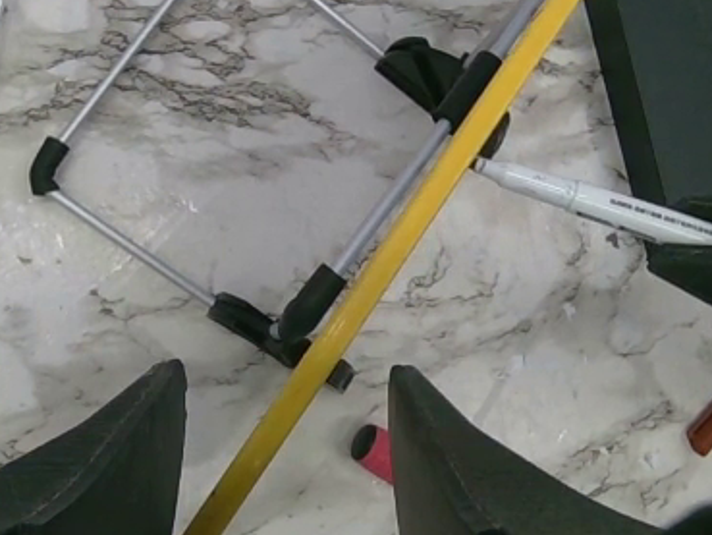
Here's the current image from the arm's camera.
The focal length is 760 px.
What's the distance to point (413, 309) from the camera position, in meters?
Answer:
0.376 meters.
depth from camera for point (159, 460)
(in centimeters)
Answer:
12.2 centimeters.
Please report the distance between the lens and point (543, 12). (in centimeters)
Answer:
15.5 centimeters.
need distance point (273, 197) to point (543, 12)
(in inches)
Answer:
8.6 inches.
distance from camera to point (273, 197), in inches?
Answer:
14.2 inches.
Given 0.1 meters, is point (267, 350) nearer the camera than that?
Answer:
No.
